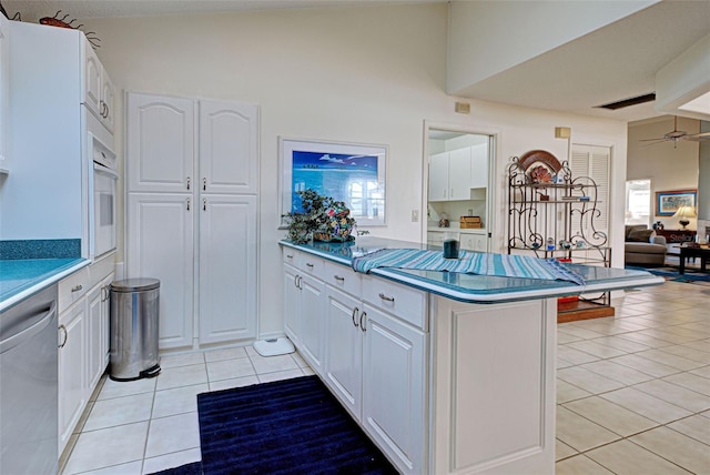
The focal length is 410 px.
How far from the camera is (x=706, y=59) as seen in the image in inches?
115

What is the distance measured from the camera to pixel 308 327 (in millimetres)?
2836

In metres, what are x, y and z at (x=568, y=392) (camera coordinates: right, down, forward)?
(1.37, 1.00, 2.63)

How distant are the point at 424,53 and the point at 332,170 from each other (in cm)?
158

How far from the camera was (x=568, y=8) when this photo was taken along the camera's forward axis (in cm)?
296

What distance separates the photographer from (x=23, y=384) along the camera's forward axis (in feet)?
4.45

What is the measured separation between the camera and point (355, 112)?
389cm

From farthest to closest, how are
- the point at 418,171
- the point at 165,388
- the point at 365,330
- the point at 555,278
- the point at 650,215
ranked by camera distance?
the point at 650,215, the point at 418,171, the point at 165,388, the point at 365,330, the point at 555,278

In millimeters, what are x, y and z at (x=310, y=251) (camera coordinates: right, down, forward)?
(-298, 92, 2709)

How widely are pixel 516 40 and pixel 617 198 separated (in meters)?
3.00

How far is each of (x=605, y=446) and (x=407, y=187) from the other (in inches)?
108

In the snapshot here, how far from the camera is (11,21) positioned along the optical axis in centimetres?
205

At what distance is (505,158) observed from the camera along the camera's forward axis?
4.69 m

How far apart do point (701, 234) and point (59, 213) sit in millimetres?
10924

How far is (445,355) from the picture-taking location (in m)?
1.46

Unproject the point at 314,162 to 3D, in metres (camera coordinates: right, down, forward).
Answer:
(-0.37, -0.68, 3.73)

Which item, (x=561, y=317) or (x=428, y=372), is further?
(x=561, y=317)

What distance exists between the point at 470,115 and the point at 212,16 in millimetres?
2705

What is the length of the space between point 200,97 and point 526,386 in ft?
10.2

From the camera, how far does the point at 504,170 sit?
4699 mm

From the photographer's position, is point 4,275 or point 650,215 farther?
point 650,215

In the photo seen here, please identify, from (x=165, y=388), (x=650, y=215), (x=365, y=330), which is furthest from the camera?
(x=650, y=215)

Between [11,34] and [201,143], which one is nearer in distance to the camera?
[11,34]
